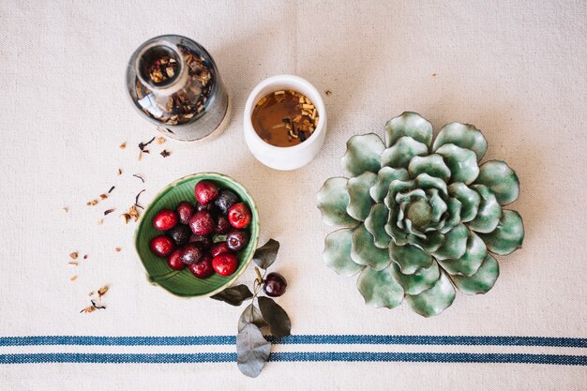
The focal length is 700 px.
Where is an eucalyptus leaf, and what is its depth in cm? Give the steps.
Location: (251, 351)
Opposite edges: (250, 323), (252, 377)
Span in the image = √((252 - 250)² + (377 - 323)²) = 54 px
Actual span ≈ 5.3 cm
Distance from the camera = focal length · actual span / span in the image = 700 · 5.3 / 54 = 68.7 cm
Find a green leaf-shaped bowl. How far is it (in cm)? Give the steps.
Location: (184, 276)
Opposite edges: (169, 291), (218, 173)
Span in the image = √((218 - 169)² + (291 - 173)²) = 128 px
Actual span ≈ 12.1 cm
Distance from the camera = focal length · actual span / span in the image = 700 · 12.1 / 128 = 66.2 cm
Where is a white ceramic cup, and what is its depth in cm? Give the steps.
Location: (286, 152)
Opposite edges: (284, 170), (285, 75)
Span in the image = √((285 - 284)² + (170 - 75)²) = 95 px
Actual span ≈ 9.0 cm
Distance from the camera = focal length · actual span / span in the image = 700 · 9.0 / 95 = 66.3 cm
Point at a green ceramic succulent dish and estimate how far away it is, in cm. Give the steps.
Location: (420, 214)
Opposite edges: (326, 238), (518, 189)
Span in the image = √((518 - 326)² + (238 - 189)²) = 198 px
Actual span ≈ 18.4 cm
Distance from the camera = focal length · actual span / span in the image = 700 · 18.4 / 198 = 65.1 cm
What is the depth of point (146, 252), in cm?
66.3
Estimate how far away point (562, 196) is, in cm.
72.1
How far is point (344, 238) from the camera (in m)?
0.665
